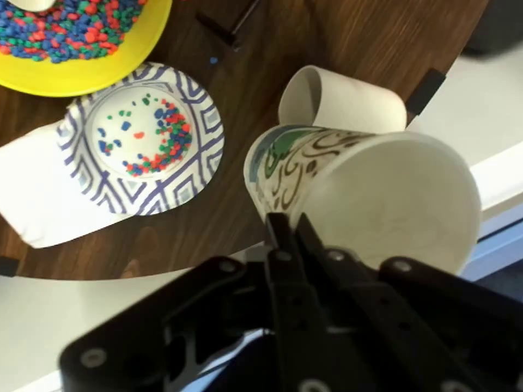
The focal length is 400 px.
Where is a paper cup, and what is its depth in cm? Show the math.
Location: (329, 99)
Edge pixels: (283, 93), (404, 104)
Apparent size = √((404 − 283)² + (104 − 93)²) = 121 px
True size ≈ 11.6 cm
Distance from the camera = focal length × true size ÷ apparent size = 400 × 11.6 ÷ 121 = 38.3 cm
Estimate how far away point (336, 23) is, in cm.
39.3
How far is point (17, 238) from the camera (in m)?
0.436
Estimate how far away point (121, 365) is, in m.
0.084
